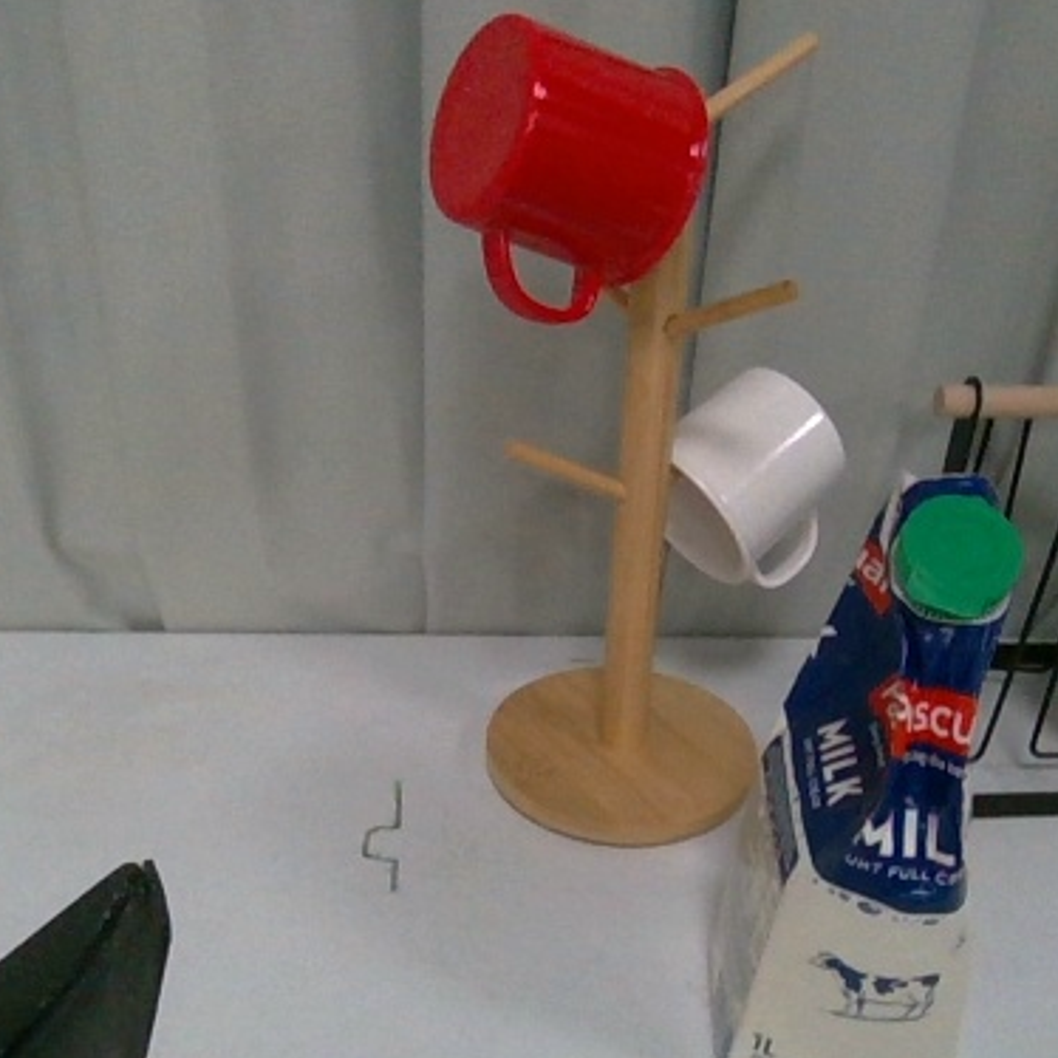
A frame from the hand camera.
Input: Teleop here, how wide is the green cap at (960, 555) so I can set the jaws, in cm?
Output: 3.1 cm.
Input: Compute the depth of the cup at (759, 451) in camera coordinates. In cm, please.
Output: 45.7 cm.
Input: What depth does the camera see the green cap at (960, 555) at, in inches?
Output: 11.0 in.
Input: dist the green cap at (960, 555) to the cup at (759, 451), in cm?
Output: 18.8 cm.
